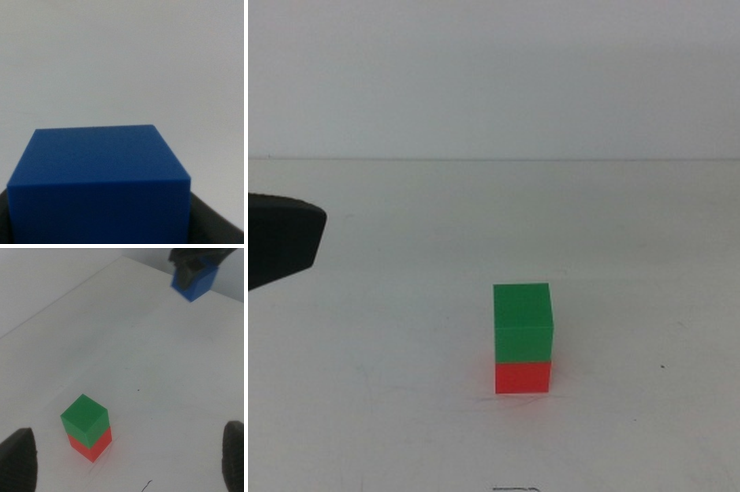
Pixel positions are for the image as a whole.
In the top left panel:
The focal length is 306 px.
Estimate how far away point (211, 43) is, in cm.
28.9
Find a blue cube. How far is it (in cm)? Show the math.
Position in the image: (98, 183)
Edges: (7, 184), (190, 184)
Size in the image = 190 − 7 = 183 px
Physical size ≈ 5.6 cm
Distance = focal length × physical size / size in the image = 306 × 5.6 / 183 = 9.4 cm
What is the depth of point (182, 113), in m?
0.289
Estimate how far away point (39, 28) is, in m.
0.289
